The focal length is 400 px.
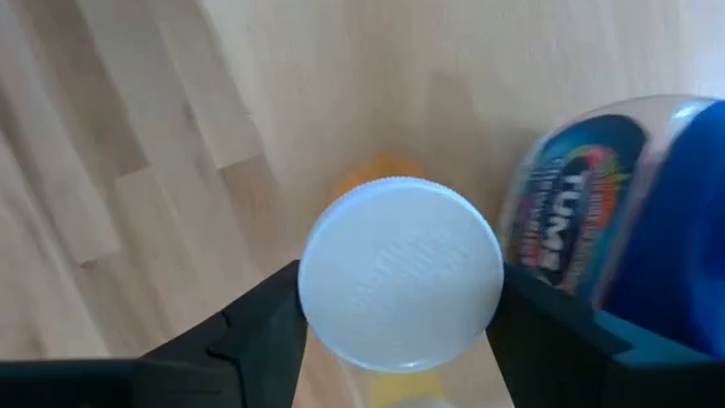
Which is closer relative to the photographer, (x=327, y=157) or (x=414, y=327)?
(x=414, y=327)

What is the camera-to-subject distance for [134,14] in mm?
275

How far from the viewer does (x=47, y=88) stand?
0.277 m

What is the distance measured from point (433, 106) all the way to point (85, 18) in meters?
0.265

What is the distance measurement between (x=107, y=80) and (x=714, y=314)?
33.6 cm

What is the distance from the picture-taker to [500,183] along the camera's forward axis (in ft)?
0.509

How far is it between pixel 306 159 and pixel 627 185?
10.0cm

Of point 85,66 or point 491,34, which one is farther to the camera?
point 85,66

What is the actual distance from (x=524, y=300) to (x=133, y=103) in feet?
0.968

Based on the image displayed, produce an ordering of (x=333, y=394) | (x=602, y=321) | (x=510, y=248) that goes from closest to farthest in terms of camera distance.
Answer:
(x=602, y=321), (x=510, y=248), (x=333, y=394)

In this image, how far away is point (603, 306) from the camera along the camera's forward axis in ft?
0.289

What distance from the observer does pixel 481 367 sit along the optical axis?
16.7cm

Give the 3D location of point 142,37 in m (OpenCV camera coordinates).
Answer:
(-0.153, -0.115, 0.277)

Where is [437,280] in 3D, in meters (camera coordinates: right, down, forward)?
(0.016, 0.017, 0.087)

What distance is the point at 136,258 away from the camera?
0.981ft

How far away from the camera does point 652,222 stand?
80mm

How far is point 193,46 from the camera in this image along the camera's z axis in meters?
0.281

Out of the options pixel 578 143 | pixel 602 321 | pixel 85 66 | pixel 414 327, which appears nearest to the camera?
pixel 602 321

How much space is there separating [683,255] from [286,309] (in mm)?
75

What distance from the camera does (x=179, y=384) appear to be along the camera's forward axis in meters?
0.043

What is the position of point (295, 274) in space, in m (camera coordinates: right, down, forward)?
(-0.016, 0.016, 0.094)

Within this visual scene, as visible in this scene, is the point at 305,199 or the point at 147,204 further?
the point at 147,204

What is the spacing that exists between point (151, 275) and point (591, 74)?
306mm
